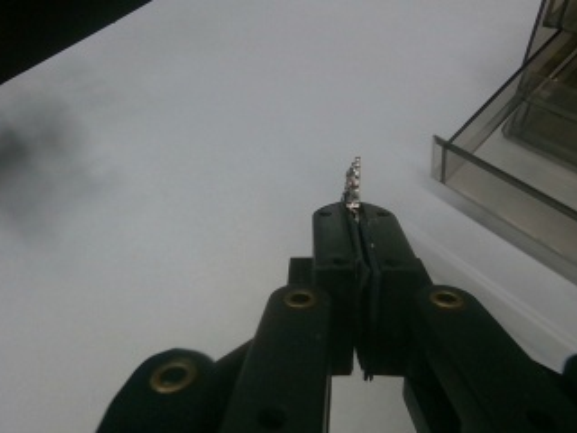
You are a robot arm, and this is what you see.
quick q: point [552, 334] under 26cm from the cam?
yes

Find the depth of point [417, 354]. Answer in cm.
7.3cm

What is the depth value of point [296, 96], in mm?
291mm

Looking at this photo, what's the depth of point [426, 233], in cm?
20.4cm

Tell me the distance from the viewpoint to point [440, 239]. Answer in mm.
201mm

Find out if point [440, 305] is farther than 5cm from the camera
yes

